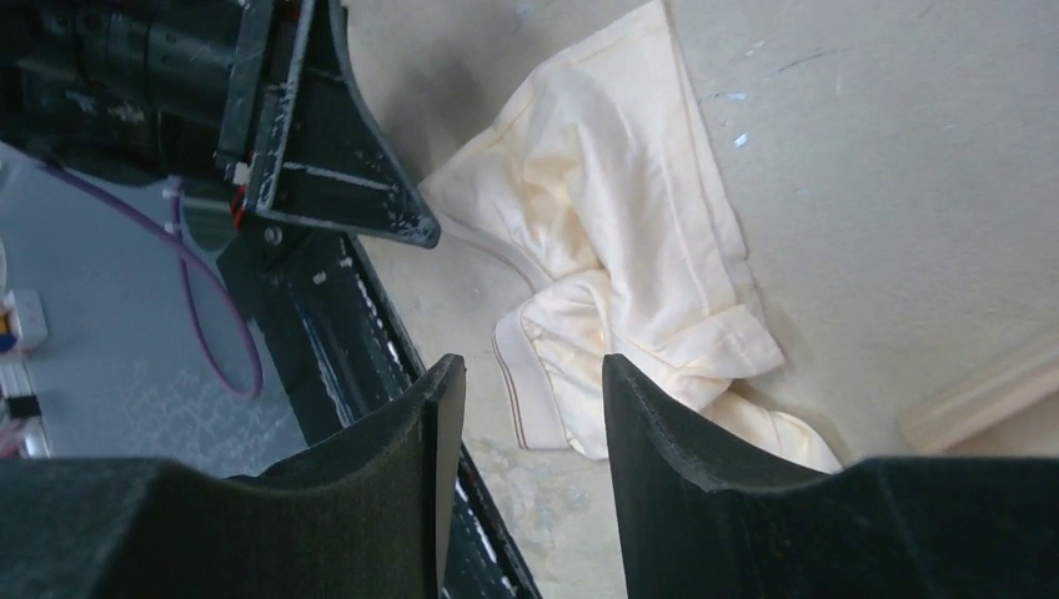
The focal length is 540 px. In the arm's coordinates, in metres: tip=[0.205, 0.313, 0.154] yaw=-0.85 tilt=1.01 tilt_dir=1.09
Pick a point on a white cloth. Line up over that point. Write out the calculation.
White cloth: pixel (582, 192)
Going straight down, the gripper lands at: (654, 345)
Gap right in the picture ≈ -0.048 m
Gap up in the picture ≈ 0.080 m
Picture right, in the arm's axes = (cos(yaw), sin(yaw)) = (cos(-0.85), sin(-0.85)) = (0.660, -0.751)
Picture up, in the arm's axes = (-sin(yaw), cos(yaw)) = (0.751, 0.660)
Move = gap right × picture right + gap up × picture up = -0.048 × (0.660, -0.751) + 0.080 × (0.751, 0.660) = (0.028, 0.089) m
Target = tip + move = (0.205, 0.313) + (0.028, 0.089) = (0.233, 0.402) m
Distance to move = √(0.028² + 0.089²) = 0.093 m
Lined up to begin with (within 0.02 m)? 0.093 ≥ 0.02, so no
